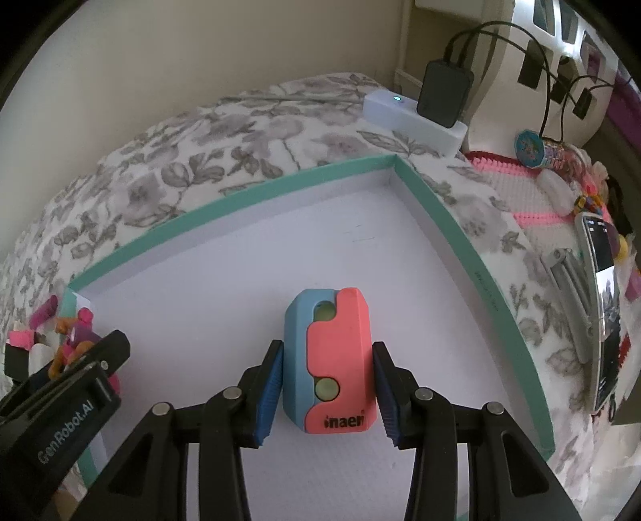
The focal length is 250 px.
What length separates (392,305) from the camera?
14.3 cm

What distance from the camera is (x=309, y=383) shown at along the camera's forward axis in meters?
0.099

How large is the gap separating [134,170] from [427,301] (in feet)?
1.171

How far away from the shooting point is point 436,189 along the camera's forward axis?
0.618ft

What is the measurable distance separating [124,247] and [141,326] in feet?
0.190

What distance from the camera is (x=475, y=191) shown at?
0.190 metres

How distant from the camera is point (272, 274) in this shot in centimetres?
15.2

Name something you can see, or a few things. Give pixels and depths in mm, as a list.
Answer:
- blue-and-coral block (330, 361): 104 mm

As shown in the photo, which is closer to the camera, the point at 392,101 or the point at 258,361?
the point at 258,361

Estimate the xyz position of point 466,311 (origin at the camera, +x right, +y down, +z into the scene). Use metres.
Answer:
(0.092, 0.019, 0.140)

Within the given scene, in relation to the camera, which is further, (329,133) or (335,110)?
(335,110)

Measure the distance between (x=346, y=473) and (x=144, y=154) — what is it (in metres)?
0.403

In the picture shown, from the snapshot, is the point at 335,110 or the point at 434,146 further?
the point at 335,110

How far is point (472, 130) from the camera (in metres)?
0.209

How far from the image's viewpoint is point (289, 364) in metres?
0.106

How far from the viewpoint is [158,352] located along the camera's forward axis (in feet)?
0.427

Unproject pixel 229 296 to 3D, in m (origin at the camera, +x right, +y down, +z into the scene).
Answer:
(-0.060, 0.009, 0.146)

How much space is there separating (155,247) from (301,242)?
4.26 inches
